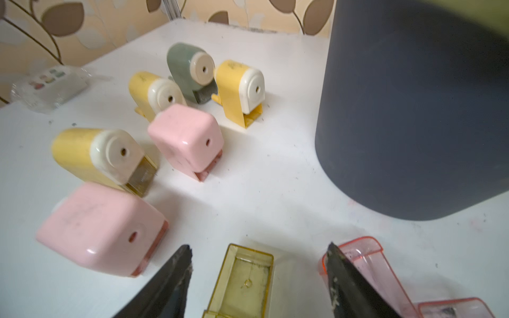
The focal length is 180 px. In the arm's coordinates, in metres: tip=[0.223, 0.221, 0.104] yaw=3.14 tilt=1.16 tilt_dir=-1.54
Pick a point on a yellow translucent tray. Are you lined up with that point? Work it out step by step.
Yellow translucent tray: at (248, 281)
Spot straight below the gripper: (266, 282)
Error right in the image: about -0.018 m
Error up in the image: about 0.002 m
Image right, in the arm's axes = (cos(yaw), sin(yaw)) = (cos(3.14), sin(3.14)) = (-1.000, 0.002)
Image up, in the arm's axes = (-sin(yaw), cos(yaw)) = (-0.002, -1.000)
Move = error right * image right + error up * image up = -0.018 * (-1.000, 0.002) + 0.002 * (-0.002, -1.000) = (0.018, -0.002) m
New position = tip + move = (0.223, 0.221) + (0.018, -0.002) = (0.241, 0.219) m
Length of the move = sqrt(0.018^2 + (-0.002)^2) = 0.018 m
Lined up (within 0.02 m)? 0.018 < 0.02, so yes
